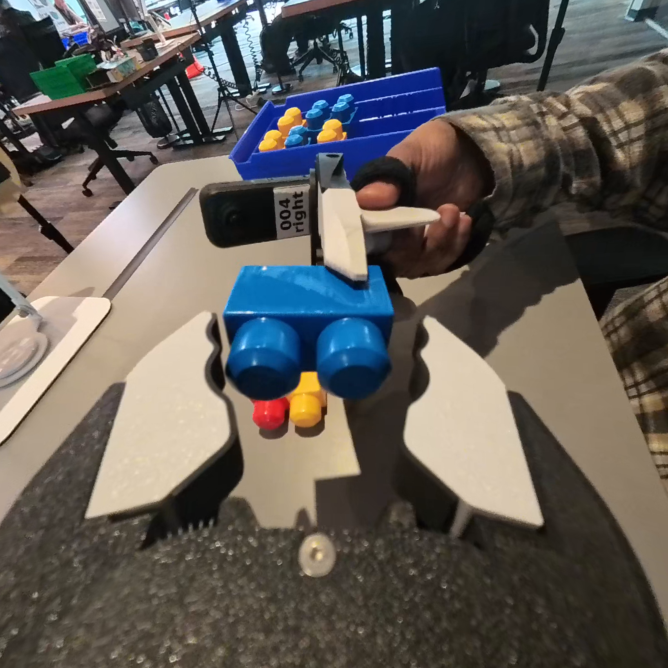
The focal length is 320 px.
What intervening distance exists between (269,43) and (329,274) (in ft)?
14.67

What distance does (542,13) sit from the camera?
5.003 ft

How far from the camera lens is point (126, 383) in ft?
0.27

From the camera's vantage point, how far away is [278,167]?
1.387ft

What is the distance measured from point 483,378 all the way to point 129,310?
18.21 inches

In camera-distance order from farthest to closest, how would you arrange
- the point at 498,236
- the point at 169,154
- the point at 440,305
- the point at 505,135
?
the point at 169,154 → the point at 498,236 → the point at 440,305 → the point at 505,135

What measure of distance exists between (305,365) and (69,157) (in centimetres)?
492.9

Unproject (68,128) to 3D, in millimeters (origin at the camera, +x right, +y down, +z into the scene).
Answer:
(-2049, -1576, 2354)

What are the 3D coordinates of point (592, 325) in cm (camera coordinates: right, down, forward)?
(23.0, -0.8, 29.4)

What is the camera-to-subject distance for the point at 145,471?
63mm

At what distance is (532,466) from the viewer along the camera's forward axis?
0.229 feet

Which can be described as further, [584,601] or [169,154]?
[169,154]

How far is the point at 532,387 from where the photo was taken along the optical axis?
0.27 m

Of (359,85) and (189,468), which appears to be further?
(359,85)

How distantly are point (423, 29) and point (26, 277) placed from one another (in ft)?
8.94

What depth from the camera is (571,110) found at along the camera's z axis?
26.5 cm

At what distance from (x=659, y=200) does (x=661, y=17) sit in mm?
4148

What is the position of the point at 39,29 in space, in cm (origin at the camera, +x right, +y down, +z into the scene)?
(-280.7, -288.7, 291.2)

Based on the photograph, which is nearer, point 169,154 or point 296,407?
point 296,407

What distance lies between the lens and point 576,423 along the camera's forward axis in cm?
24.5

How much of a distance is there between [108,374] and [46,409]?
0.07 meters

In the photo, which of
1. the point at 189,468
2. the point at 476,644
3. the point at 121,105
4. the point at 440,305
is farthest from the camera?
the point at 121,105

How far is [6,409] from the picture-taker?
0.34m
